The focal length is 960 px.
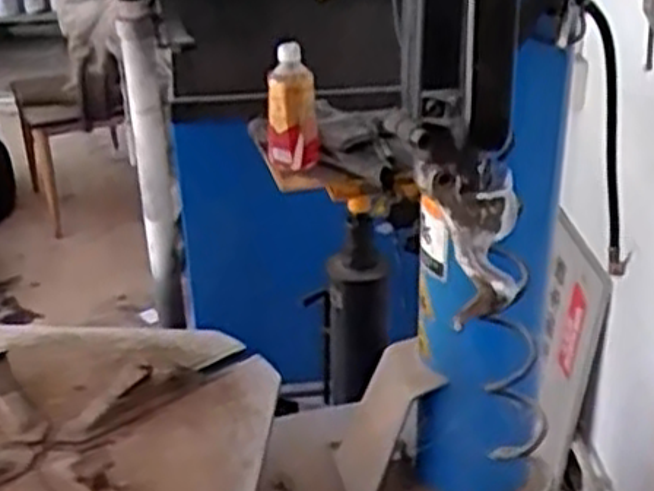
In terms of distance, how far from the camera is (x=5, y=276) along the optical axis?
8.176 ft

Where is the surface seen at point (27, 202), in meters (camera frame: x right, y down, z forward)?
(-0.837, -0.120, 2.691)

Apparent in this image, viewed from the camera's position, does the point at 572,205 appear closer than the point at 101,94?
Yes

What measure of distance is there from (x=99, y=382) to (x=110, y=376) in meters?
0.015

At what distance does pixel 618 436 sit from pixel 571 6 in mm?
908

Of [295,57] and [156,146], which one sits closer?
[295,57]

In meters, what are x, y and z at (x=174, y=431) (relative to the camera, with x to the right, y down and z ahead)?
(-0.179, 0.219, 1.132)

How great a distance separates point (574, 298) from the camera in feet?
5.571

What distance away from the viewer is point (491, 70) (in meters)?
0.477

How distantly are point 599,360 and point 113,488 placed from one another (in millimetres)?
945

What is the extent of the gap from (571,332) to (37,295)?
138.2 centimetres

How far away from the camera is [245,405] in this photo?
1.169 metres

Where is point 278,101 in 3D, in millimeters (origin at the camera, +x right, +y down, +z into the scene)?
(-67, -197, 1322)

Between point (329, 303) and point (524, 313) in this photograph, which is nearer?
point (524, 313)

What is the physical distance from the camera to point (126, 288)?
2389mm

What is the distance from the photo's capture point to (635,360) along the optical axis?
5.147 ft

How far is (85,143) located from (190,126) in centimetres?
81.7

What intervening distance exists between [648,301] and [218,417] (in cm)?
73.2

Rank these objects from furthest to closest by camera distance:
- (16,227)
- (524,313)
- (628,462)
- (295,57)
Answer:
(16,227)
(628,462)
(295,57)
(524,313)

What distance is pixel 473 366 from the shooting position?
1129mm

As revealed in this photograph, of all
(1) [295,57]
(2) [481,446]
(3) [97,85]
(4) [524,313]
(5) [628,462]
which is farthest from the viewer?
(3) [97,85]

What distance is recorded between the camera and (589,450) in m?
1.690

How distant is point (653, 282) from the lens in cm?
149.3
